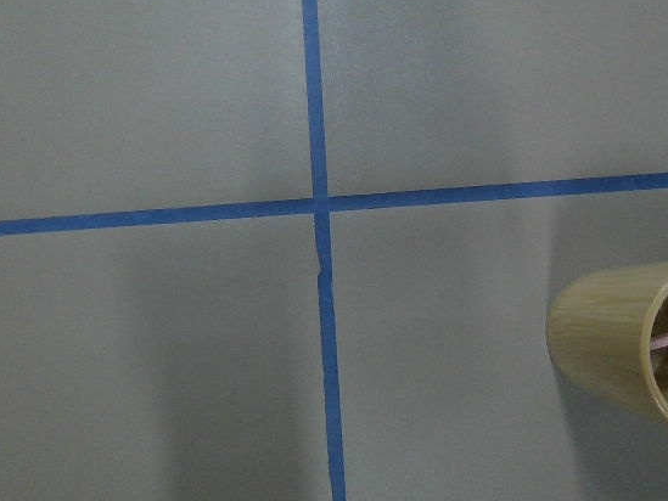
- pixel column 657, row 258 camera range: 0.359 m
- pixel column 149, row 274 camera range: 0.380 m
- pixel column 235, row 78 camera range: 0.383 m
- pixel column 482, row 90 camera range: 0.372 m
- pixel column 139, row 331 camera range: 0.378 m
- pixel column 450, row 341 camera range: 0.365 m
